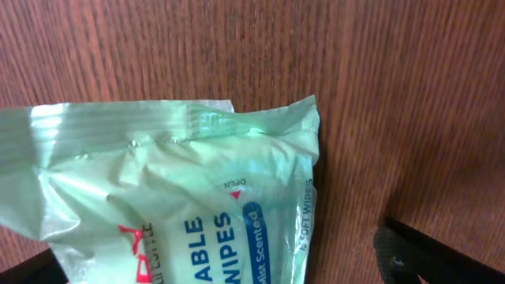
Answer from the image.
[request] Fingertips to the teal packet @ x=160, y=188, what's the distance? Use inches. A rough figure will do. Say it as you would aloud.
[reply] Two inches
